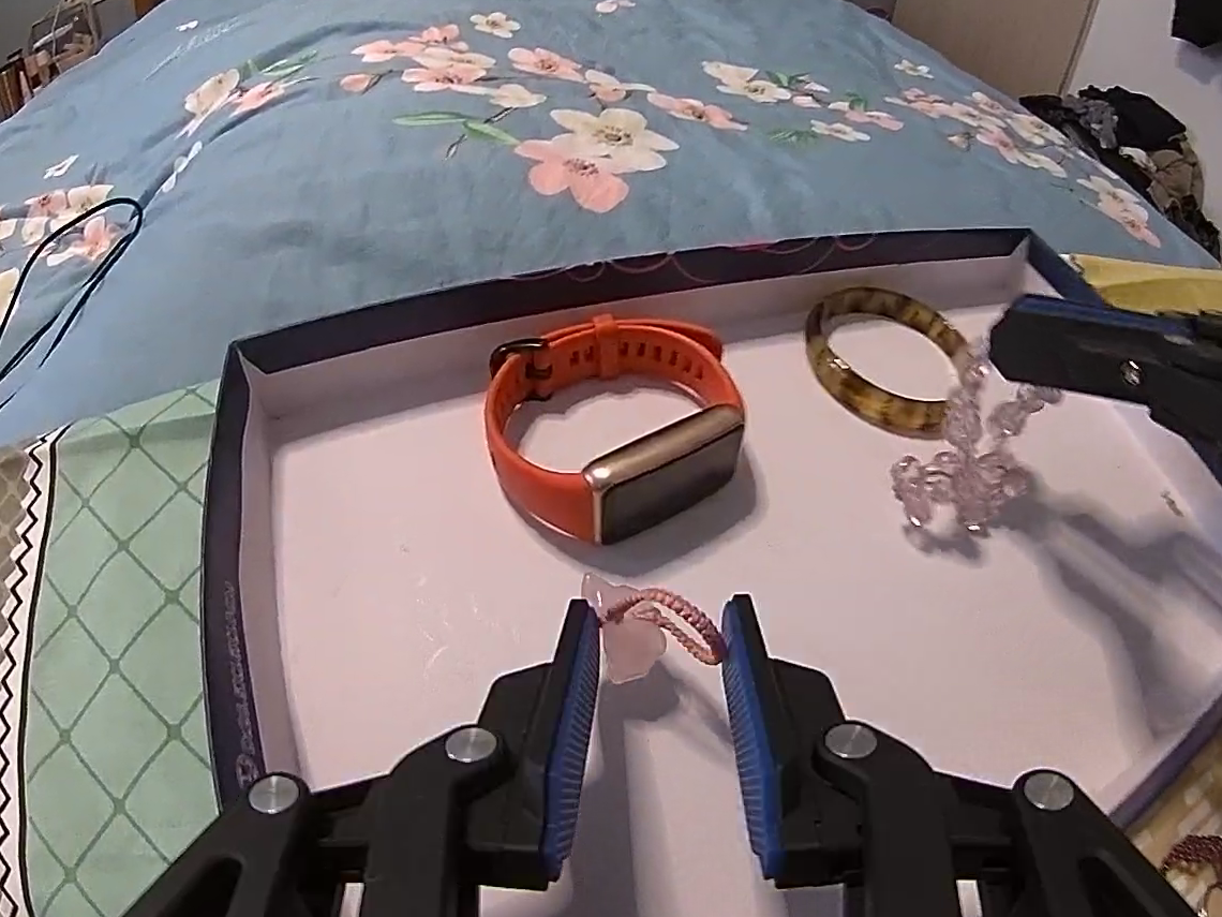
1. Can you estimate how wide the orange watch actually is?
a. 1.4cm
b. 14.1cm
c. 3.0cm
d. 6.5cm
d.
2. So how far away from us is the orange watch in this picture?
a. 6.7cm
b. 32.3cm
c. 14.7cm
d. 3.1cm
c.
